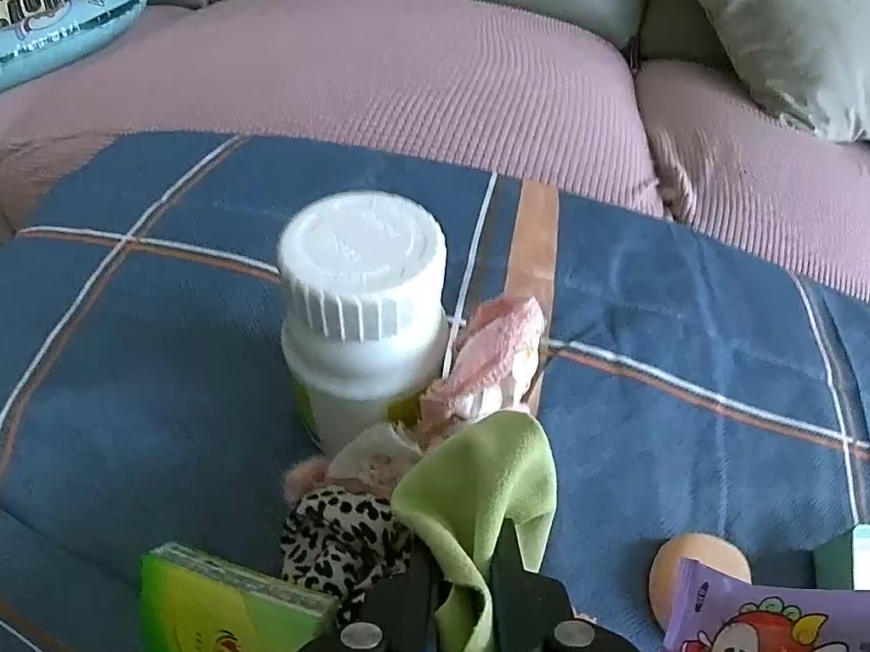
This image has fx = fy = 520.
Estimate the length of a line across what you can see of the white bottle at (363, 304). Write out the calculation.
Actual size ≈ 7.8 cm
Edges: (359, 192), (368, 426)
Size in pixels = √((368 − 359)² + (426 − 192)²) = 234 px
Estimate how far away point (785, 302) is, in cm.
30.4
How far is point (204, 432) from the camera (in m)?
0.204
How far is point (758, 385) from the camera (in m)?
0.259
